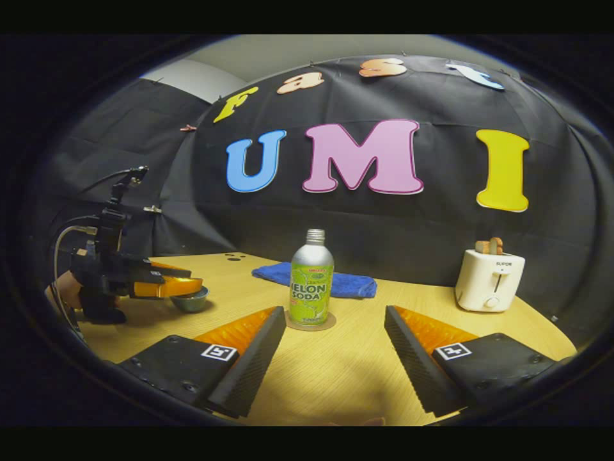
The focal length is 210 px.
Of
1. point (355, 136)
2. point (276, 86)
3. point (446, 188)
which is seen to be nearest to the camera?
point (446, 188)

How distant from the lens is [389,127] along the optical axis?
0.469 meters

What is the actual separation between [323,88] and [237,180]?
505mm

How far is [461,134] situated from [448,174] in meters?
0.147

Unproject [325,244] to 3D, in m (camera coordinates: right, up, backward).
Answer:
(0.057, -0.047, -0.612)

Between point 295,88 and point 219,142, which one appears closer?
point 295,88

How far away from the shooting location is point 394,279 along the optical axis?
52.4 centimetres

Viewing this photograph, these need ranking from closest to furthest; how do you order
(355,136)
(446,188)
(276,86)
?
(446,188), (355,136), (276,86)

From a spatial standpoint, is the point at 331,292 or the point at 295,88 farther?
the point at 295,88

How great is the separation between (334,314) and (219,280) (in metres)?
0.331

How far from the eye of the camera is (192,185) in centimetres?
88.9

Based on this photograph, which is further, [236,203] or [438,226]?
[236,203]

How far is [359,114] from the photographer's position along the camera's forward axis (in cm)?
51.0

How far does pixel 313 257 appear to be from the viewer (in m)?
0.285

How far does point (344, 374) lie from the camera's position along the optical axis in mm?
177

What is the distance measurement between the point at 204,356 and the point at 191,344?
1.5cm

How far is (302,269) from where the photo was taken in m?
0.286

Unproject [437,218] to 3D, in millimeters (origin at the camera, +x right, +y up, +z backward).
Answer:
(329, 37, -439)

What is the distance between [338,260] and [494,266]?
431mm

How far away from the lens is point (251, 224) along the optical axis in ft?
2.455

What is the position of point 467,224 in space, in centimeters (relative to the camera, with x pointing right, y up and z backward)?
(40.2, 2.1, -39.6)

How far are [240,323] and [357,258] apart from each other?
19.27 inches

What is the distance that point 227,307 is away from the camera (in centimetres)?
35.5
